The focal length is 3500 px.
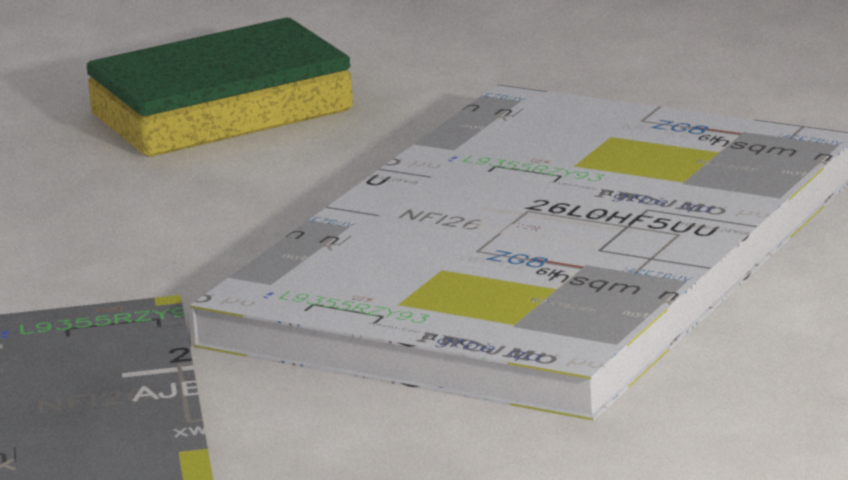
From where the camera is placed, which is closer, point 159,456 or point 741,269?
point 159,456

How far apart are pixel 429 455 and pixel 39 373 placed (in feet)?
0.479

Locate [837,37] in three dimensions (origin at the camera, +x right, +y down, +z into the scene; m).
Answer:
(0.176, -0.086, 1.492)

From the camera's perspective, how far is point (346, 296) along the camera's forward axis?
123.3cm

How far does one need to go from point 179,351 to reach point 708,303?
0.188 metres

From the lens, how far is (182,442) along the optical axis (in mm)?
1147

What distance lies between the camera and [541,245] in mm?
1264

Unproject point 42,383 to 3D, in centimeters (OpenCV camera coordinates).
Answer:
(-13.0, 4.9, 119.6)

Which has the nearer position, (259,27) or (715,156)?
(715,156)

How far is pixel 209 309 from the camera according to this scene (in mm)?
1230

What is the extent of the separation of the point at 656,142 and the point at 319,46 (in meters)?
0.172

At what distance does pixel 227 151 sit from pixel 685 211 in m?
0.218

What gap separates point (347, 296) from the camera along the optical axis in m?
1.233

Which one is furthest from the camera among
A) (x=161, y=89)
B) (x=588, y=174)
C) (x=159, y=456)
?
(x=161, y=89)

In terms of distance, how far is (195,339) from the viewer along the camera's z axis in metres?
1.239

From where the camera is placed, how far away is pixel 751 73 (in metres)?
1.458

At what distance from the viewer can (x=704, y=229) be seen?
49.93 inches

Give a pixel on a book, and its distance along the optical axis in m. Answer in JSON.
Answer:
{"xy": [530, 249], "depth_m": 1.261}
